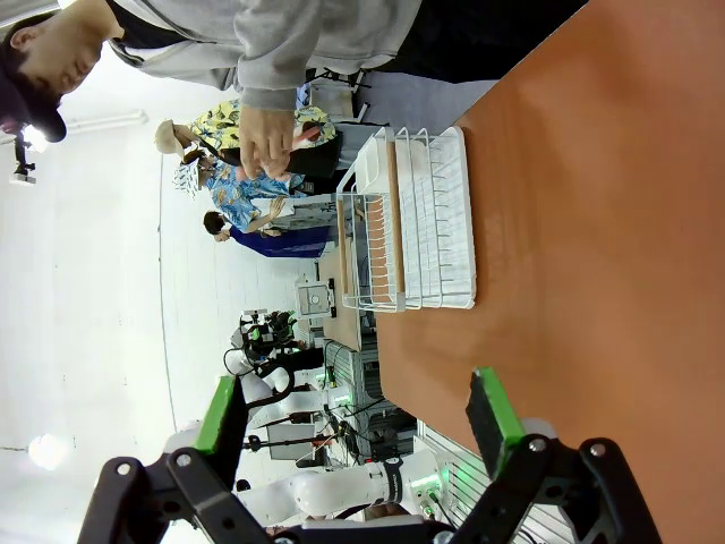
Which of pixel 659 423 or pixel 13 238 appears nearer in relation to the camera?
pixel 659 423

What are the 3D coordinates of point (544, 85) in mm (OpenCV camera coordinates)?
(235, -253, 456)

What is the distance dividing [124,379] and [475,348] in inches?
128.74

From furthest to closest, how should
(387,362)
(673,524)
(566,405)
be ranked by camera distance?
(387,362) > (566,405) > (673,524)

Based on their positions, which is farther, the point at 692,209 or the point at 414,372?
the point at 414,372

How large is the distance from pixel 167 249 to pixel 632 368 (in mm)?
3448

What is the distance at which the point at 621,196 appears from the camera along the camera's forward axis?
363mm

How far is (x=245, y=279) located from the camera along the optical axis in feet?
11.067

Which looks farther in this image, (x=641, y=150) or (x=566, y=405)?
(x=566, y=405)

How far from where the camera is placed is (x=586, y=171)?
41.0cm

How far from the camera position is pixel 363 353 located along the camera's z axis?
221.1 cm

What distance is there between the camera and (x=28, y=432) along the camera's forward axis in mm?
2638

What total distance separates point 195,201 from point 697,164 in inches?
139.30

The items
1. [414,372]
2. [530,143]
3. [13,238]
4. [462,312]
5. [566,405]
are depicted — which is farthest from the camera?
[13,238]

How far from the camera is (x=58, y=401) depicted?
2771 mm

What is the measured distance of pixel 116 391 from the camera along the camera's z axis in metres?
2.951

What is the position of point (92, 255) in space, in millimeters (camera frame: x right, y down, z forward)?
(-2326, -210, 2984)

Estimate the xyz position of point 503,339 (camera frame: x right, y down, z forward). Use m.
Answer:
(0.216, 0.091, 0.601)

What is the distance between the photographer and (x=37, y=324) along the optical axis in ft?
9.107

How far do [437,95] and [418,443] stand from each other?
1961 mm

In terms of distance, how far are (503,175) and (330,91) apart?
3.241 meters

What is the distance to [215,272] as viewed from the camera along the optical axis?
3.302m

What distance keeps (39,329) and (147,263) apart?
1.227m
